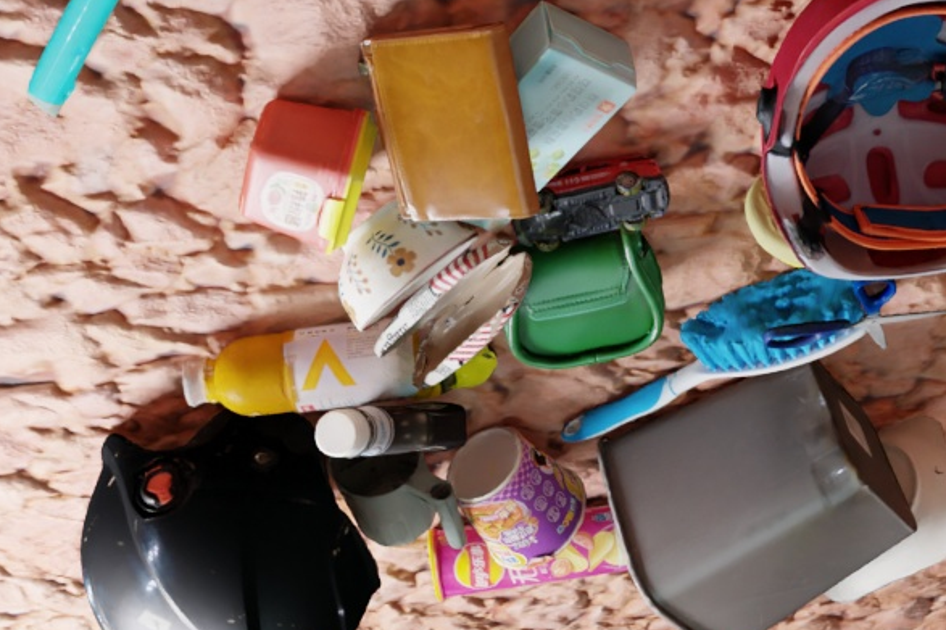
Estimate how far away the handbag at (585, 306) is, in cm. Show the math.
Endpoints: (507, 324), (664, 324)
Real size: about 12.4 cm
Size in pixels = 664 - 507 = 157 px
Focal length: about 1480 px
Distance = focal length * real size / size in pixels = 1480 * 12.4 / 157 = 116.9 cm
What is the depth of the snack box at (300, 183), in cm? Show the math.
Endpoints: (359, 108), (318, 249)
Real size: about 10.1 cm
Size in pixels = sqrt((359 - 318)^2 + (249 - 108)^2) = 147 px
Distance = focal length * real size / size in pixels = 1480 * 10.1 / 147 = 101.7 cm
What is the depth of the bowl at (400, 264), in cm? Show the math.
Endpoints: (356, 328), (472, 227)
Real size: about 11.4 cm
Size in pixels = sqrt((472 - 356)^2 + (328 - 227)^2) = 154 px
Distance = focal length * real size / size in pixels = 1480 * 11.4 / 154 = 109.6 cm
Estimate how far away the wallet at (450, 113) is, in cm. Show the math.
Endpoints: (448, 29), (485, 226)
Real size: about 13.3 cm
Size in pixels = sqrt((485 - 448)^2 + (226 - 29)^2) = 200 px
Distance = focal length * real size / size in pixels = 1480 * 13.3 / 200 = 98.4 cm
